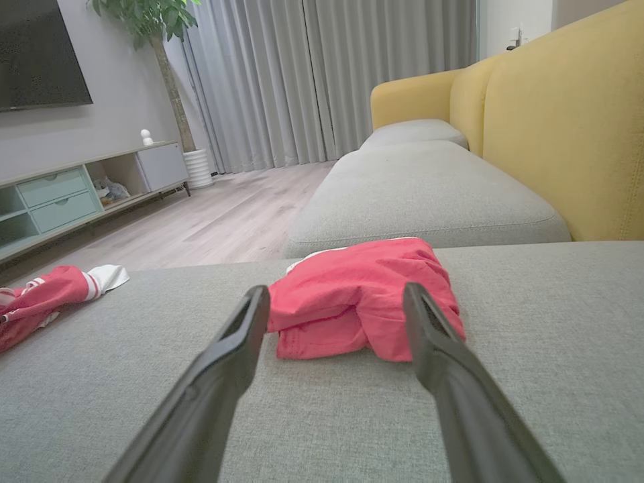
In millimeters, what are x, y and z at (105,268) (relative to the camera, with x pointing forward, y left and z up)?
(528, 343, -43)

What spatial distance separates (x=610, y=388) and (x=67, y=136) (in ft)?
10.060

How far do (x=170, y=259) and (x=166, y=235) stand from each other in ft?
1.508

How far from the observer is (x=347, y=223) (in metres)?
0.678

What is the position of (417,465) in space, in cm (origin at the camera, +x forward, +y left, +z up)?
(17.5, -5.4, -12.7)

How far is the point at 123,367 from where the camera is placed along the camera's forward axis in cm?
29.7

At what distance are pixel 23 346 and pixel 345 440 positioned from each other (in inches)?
15.59

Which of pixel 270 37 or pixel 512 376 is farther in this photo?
pixel 270 37

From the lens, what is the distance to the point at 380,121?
108.68 inches

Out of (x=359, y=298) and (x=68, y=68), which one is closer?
(x=359, y=298)

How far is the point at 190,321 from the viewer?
1.151ft

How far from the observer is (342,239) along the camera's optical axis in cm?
64.9

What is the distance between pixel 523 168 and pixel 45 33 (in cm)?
289.0

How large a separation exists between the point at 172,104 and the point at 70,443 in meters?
3.471

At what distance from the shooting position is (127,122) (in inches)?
113.82

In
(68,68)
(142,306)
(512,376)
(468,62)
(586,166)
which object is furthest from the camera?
(468,62)

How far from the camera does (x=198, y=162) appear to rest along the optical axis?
3273 mm

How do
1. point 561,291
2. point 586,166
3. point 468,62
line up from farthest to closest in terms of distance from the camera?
1. point 468,62
2. point 586,166
3. point 561,291

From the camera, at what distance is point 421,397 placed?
21.4 centimetres

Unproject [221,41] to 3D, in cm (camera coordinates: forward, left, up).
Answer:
(351.9, 102.1, 202.6)

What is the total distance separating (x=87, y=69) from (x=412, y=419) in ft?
10.767

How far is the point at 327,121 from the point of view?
140.82 inches

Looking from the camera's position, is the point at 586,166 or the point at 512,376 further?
the point at 586,166
